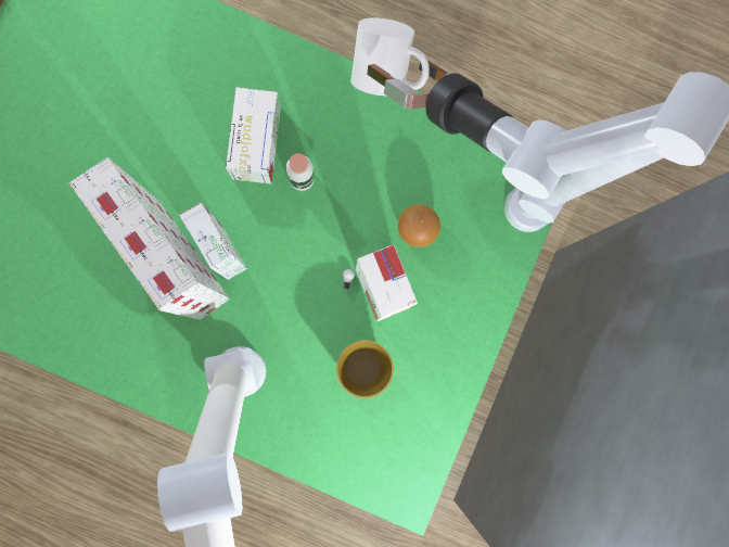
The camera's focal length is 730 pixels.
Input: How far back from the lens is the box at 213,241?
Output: 105.9 centimeters
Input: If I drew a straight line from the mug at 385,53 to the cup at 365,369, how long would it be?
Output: 51.1 centimeters
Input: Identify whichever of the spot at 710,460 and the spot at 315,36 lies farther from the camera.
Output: the spot at 315,36
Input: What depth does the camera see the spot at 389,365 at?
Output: 115.7 centimeters
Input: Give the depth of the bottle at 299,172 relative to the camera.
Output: 115.1 centimeters
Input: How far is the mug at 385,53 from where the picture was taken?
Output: 102.5 centimeters
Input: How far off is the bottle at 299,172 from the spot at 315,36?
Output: 99.5 centimeters
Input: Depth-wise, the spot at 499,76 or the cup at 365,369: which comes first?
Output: the cup at 365,369
